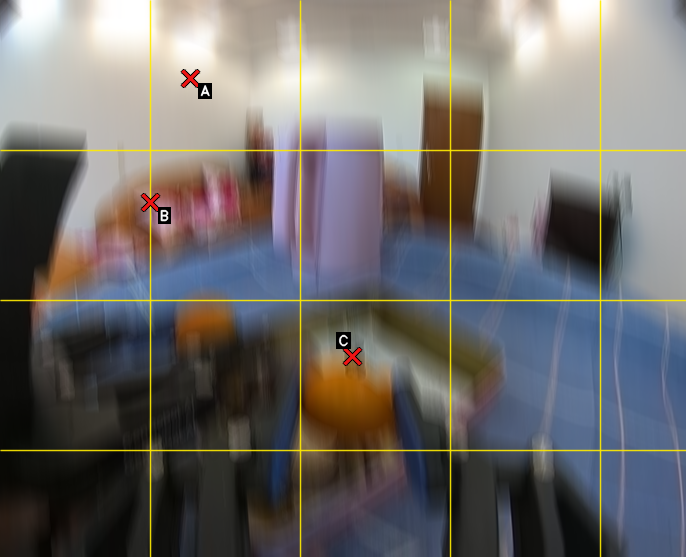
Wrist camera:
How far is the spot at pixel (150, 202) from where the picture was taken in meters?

I'd say 1.96 m.

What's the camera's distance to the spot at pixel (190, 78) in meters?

About 2.57 m.

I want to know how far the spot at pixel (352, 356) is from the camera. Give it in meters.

Maybe 0.26 m.

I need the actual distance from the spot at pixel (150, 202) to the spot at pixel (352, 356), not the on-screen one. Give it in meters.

I'd say 2.40 m.

